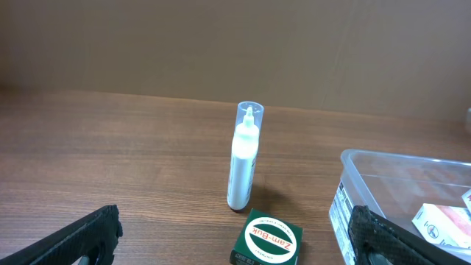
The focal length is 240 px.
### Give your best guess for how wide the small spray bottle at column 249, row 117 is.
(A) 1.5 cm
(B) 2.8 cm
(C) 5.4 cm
(B)

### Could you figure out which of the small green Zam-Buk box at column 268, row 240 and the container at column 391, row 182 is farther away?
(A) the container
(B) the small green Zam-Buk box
(A)

